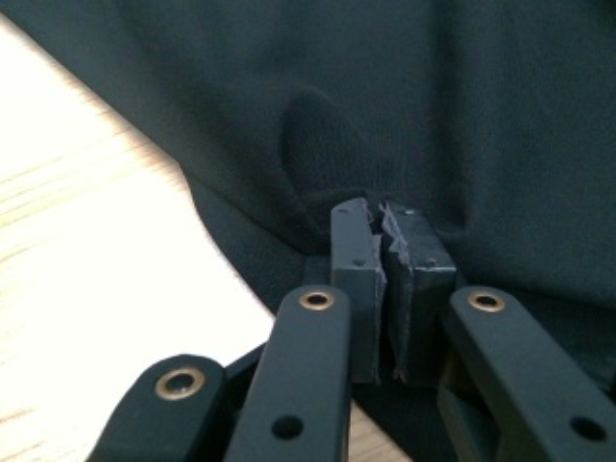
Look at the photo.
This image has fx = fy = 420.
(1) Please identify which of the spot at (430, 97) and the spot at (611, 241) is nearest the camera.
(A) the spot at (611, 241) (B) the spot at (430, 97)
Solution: A
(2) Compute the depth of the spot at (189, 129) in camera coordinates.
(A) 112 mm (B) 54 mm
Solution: A
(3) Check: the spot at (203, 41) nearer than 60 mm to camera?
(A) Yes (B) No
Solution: B
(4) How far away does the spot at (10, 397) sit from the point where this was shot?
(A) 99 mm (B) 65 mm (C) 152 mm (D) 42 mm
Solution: A
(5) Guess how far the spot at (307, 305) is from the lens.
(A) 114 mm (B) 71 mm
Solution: B
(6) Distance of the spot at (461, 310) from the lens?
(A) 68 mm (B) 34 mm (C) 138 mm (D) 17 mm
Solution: A
